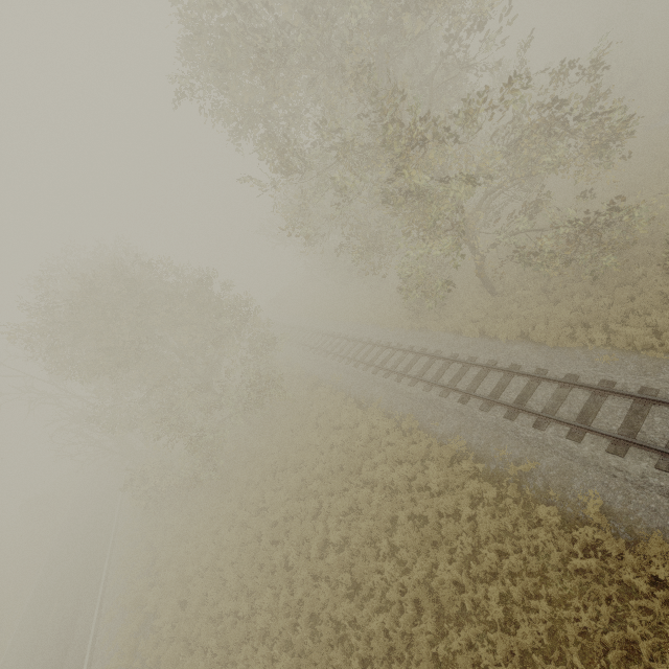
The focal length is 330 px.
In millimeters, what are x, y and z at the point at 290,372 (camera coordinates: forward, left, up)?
(27766, 3688, -3167)

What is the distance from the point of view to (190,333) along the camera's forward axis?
784 inches

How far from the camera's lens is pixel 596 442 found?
9.67m

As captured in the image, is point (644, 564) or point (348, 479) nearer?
point (644, 564)

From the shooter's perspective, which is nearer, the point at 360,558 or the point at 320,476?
the point at 360,558

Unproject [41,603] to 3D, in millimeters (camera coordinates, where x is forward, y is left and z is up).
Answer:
(22234, 19490, -17892)

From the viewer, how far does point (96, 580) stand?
67.3ft

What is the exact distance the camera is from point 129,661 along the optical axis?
14164 mm

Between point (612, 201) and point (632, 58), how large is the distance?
33.8 meters

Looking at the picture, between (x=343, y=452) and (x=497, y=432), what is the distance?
7.50 metres

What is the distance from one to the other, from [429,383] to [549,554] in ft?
25.5

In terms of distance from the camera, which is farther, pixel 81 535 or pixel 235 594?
pixel 81 535

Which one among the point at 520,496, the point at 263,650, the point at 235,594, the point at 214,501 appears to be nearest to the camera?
the point at 520,496

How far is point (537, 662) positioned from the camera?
7484 mm

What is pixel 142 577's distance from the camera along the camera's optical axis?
18359mm

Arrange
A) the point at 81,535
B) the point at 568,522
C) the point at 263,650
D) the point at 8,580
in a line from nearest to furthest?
the point at 568,522 < the point at 263,650 < the point at 81,535 < the point at 8,580

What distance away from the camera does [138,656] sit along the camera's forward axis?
14.3 m

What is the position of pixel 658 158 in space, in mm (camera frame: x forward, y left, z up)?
(18734, -18120, 9865)

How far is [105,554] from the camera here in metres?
22.4

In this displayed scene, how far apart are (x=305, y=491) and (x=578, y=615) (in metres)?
10.4
